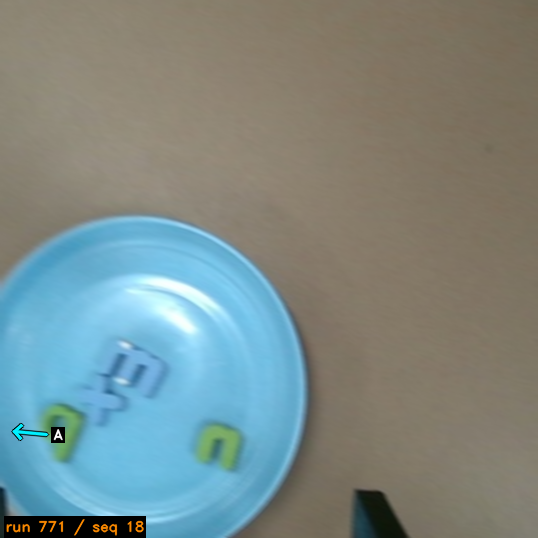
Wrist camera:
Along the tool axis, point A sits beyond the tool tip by 19 centimetres.
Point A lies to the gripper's left.
